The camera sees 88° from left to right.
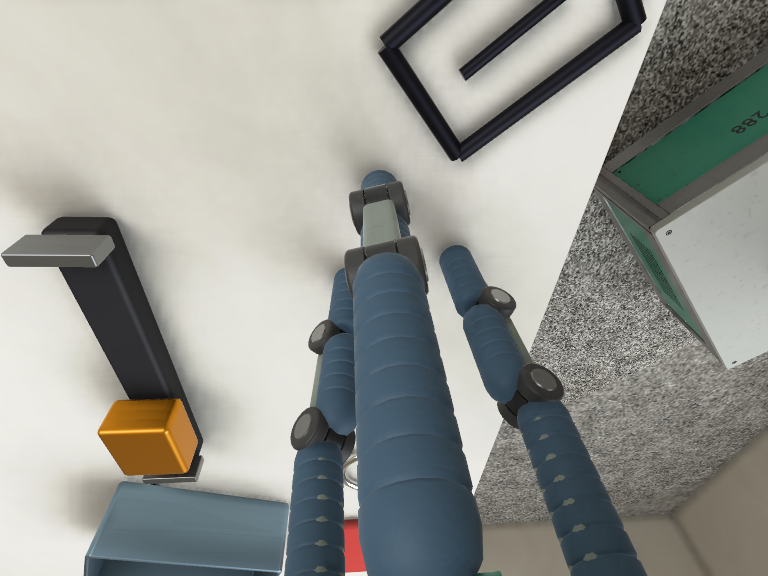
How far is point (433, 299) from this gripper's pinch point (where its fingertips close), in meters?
0.045

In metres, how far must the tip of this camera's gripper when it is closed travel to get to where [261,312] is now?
0.080

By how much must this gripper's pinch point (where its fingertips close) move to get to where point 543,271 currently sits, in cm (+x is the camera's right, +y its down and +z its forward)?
(7.7, 0.5, 2.8)

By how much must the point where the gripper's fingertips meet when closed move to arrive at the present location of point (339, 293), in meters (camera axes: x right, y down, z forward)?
(-0.025, 0.016, 0.001)

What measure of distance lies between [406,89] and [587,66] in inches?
2.55

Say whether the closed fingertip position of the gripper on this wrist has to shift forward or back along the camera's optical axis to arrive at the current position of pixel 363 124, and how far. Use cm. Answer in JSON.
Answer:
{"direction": "back", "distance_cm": 2.2}

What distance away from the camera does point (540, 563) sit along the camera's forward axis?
81.30 inches

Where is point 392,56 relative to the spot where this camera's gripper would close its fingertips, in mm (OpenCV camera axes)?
(-2, -65, -41)

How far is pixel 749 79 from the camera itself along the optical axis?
0.770m

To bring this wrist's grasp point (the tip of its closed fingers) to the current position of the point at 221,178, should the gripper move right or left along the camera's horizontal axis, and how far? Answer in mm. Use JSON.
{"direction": "left", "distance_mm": 72}

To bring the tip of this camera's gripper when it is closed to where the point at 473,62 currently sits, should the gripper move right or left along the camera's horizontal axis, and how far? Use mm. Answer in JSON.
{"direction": "right", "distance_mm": 26}

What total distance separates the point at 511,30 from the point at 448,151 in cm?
4.4

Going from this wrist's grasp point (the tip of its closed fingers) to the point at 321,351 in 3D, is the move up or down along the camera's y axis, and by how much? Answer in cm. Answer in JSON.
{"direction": "down", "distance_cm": 3.9}

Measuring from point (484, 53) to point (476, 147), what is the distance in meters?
0.032

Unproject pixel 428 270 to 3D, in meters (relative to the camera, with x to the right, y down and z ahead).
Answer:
(0.022, -0.009, 0.198)

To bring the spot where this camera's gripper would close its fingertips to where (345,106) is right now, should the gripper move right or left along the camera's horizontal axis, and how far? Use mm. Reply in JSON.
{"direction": "left", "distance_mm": 20}

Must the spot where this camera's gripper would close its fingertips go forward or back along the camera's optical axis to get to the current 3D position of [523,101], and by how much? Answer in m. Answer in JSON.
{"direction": "back", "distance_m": 0.028}

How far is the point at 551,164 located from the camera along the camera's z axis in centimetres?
16.9

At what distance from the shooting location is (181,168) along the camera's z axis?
0.521ft

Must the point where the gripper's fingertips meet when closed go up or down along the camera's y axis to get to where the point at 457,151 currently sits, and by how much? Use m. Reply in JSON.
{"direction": "up", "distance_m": 0.040}
